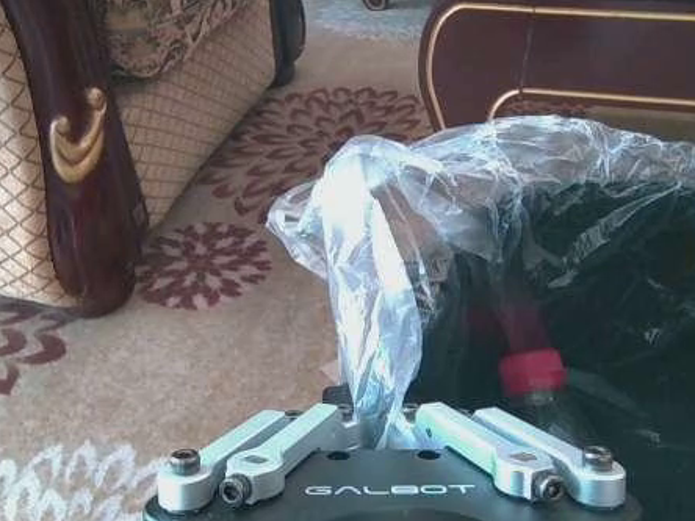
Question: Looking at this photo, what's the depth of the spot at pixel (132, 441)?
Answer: 2.4 feet.

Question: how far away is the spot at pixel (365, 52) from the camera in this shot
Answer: 5.5 feet.

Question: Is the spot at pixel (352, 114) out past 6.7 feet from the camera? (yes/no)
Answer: No.

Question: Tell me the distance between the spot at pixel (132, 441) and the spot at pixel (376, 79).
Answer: 3.6 feet.

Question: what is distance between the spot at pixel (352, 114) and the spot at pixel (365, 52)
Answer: 1.2 feet.

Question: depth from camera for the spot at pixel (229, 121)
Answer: 4.0 feet.

